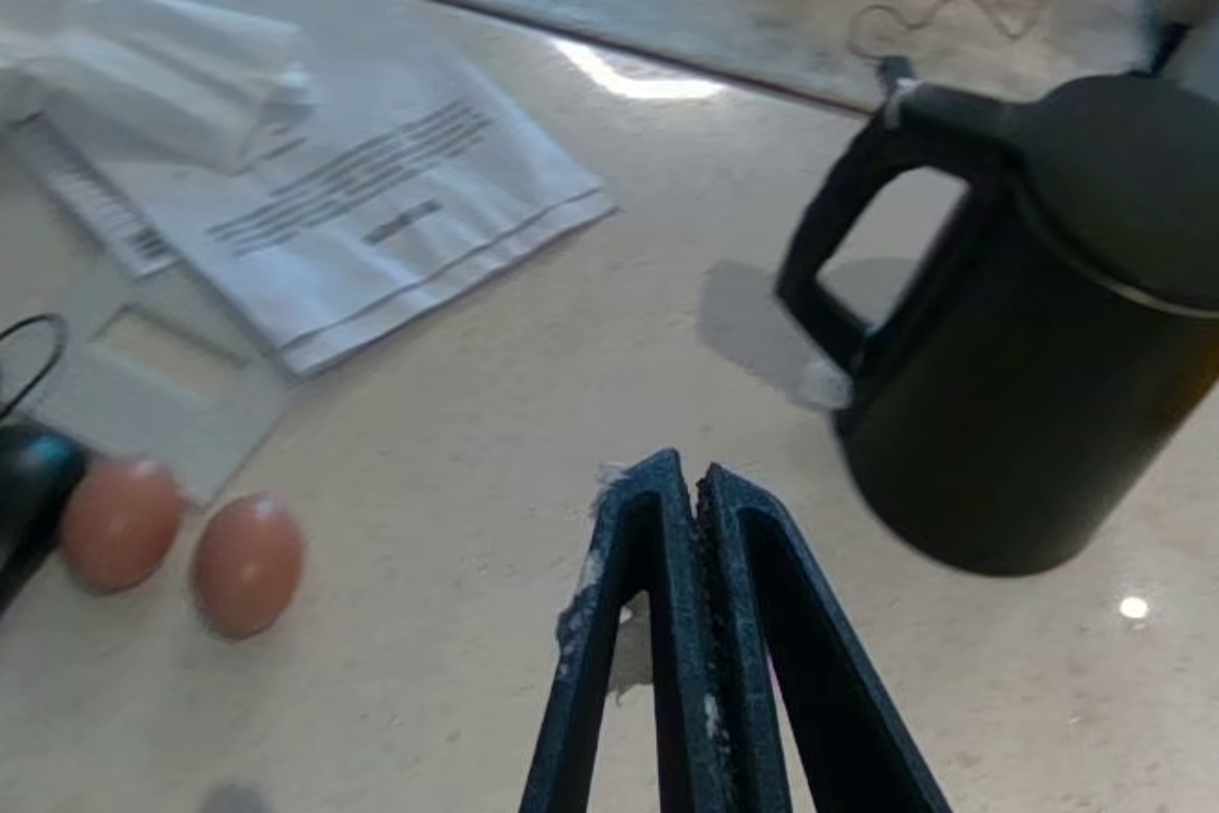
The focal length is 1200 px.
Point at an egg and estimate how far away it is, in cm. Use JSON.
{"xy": [248, 555], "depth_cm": 48.0}
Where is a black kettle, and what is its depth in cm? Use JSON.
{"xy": [1133, 242], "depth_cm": 42.3}
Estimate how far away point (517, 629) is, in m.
0.521
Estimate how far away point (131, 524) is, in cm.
48.3
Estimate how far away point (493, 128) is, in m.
0.677
